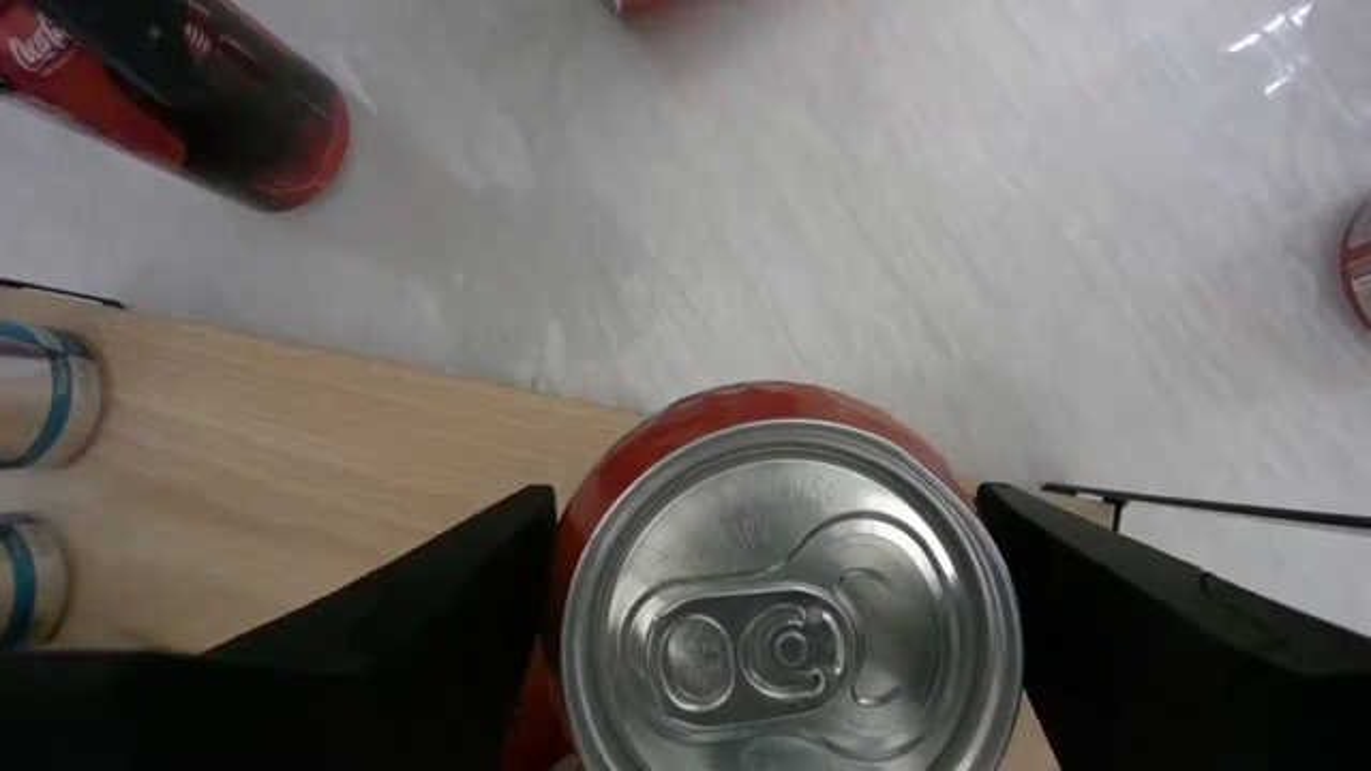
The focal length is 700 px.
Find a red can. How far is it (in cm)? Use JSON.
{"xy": [782, 579], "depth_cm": 8.0}
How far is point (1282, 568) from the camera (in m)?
0.216
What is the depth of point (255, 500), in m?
0.235
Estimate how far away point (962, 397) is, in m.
0.238
